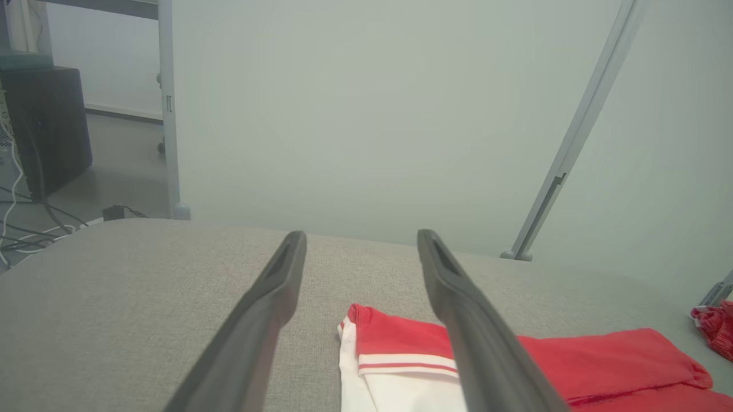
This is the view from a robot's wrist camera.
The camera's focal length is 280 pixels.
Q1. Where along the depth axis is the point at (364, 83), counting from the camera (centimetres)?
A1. 63.2 centimetres

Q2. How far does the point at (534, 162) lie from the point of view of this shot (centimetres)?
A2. 75.2 centimetres

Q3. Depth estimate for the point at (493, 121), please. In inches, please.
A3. 27.5 inches

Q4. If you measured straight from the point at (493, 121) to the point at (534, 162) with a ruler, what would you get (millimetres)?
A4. 173 millimetres

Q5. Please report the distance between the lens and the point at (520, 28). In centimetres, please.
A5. 61.7 centimetres

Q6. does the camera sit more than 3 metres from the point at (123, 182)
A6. No

